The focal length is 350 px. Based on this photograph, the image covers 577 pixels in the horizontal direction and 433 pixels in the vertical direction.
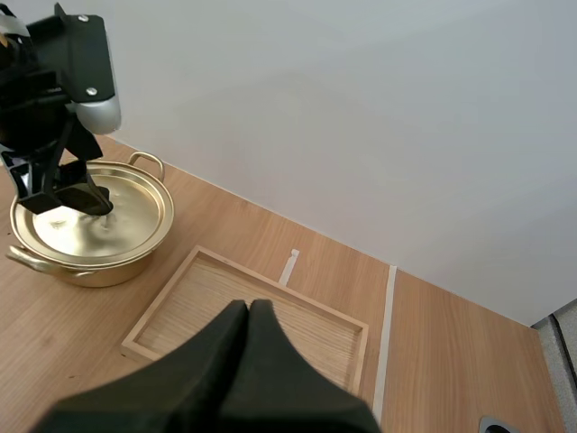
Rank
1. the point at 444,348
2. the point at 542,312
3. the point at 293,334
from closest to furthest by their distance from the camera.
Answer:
the point at 293,334
the point at 444,348
the point at 542,312

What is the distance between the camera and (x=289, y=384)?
6.2 centimetres

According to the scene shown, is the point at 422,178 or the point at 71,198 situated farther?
the point at 422,178

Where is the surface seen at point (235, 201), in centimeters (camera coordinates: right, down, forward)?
(-9.3, -3.1, 59.5)

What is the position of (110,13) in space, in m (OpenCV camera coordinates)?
(-0.243, -0.278, 0.466)

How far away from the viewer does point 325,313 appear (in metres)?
0.473

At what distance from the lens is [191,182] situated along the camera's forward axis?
595mm

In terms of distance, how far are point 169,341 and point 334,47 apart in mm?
390

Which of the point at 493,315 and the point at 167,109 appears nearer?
the point at 167,109

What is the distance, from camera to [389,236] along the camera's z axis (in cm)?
56.2

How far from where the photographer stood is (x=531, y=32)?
1.130 ft

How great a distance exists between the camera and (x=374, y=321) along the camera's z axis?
0.507 m

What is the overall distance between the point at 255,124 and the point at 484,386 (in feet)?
1.621

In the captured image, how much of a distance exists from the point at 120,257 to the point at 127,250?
0.012m

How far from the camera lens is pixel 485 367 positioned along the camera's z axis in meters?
0.508

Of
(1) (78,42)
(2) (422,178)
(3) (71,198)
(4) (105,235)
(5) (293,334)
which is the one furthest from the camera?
(2) (422,178)

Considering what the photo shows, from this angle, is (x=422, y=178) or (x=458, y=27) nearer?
(x=458, y=27)

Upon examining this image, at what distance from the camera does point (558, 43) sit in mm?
344

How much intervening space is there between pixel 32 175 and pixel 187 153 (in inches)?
11.96

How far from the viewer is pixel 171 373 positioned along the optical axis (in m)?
0.064

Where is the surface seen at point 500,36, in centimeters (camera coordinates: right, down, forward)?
(21.5, -18.8, 35.3)

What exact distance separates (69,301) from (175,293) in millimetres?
117

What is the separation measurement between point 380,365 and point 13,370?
411mm
